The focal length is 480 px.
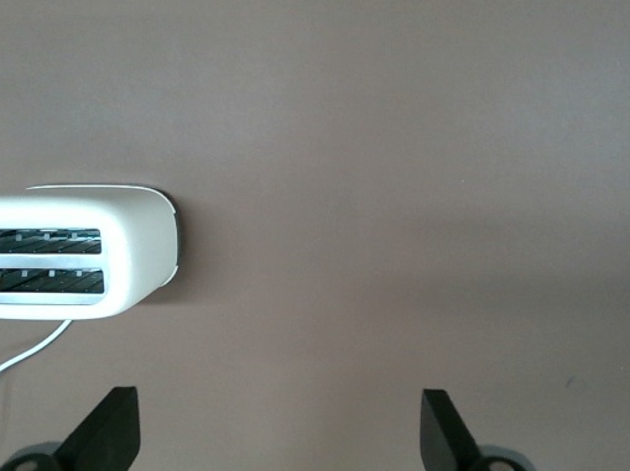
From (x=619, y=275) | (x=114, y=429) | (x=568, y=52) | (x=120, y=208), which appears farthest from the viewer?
(x=619, y=275)

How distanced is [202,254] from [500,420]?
475mm

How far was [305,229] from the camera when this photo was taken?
634 millimetres

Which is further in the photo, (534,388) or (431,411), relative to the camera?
(534,388)

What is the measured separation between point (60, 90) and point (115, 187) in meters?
0.143

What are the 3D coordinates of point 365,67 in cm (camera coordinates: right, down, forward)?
(6.3, -21.0, 59.9)

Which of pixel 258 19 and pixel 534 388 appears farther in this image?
pixel 534 388

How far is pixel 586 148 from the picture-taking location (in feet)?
1.998

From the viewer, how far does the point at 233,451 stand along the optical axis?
27.09 inches

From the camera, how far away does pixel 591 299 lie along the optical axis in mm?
640

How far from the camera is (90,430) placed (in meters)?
0.121

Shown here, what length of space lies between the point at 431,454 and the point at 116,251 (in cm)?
42.0

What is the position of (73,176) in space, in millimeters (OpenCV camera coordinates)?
(-320, -79, 629)

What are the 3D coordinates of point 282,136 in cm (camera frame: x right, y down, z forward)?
(-4.1, -12.7, 61.5)

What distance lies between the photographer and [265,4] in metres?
0.589

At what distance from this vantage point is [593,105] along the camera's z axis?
23.64 inches

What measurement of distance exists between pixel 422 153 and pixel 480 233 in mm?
129

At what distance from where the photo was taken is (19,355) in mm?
671

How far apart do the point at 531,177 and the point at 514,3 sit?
0.703 ft

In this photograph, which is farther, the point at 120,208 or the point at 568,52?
the point at 568,52

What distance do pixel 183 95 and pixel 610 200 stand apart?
1.855 feet

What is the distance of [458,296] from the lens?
644mm

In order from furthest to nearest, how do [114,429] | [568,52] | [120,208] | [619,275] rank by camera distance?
[619,275], [568,52], [120,208], [114,429]
